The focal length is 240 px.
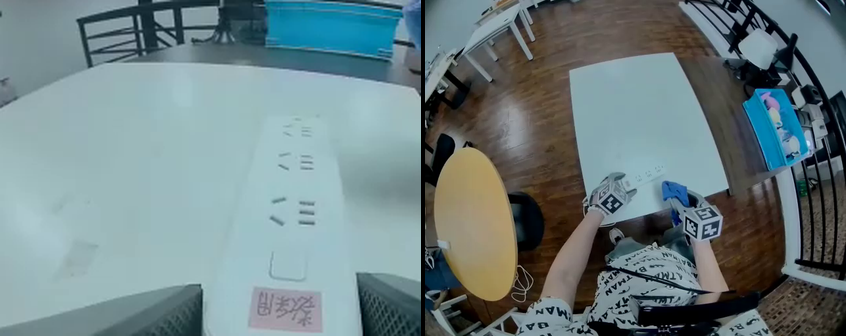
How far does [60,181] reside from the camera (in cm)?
21.2

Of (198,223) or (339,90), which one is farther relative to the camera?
(339,90)

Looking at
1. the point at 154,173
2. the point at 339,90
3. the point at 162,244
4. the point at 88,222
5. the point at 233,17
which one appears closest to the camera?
the point at 162,244

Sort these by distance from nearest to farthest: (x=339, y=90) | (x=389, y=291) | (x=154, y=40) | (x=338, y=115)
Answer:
(x=389, y=291) < (x=338, y=115) < (x=339, y=90) < (x=154, y=40)

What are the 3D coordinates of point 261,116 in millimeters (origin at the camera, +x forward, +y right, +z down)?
(265, 58, -59)

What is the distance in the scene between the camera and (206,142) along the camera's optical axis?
0.233 metres

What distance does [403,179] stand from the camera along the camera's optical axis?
0.143 metres

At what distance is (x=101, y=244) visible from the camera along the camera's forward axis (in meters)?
0.148

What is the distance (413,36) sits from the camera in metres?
0.098

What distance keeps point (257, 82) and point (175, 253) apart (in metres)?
0.326

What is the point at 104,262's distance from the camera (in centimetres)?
13.5

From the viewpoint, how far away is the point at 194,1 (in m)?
1.579

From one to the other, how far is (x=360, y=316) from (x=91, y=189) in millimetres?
203

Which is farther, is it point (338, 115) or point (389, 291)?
point (338, 115)

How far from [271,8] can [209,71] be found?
37.4 cm

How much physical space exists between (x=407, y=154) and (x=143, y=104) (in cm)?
34.0

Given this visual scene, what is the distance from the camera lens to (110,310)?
79 mm

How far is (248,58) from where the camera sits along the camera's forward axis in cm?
56.5

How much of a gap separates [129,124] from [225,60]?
37.6 cm

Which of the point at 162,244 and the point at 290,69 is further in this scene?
the point at 290,69

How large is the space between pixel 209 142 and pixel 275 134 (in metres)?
0.079

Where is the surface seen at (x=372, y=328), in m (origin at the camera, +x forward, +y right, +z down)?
(0.072, 0.063, 0.069)

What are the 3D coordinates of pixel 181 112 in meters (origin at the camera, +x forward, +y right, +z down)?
(0.303, -0.038, -0.071)
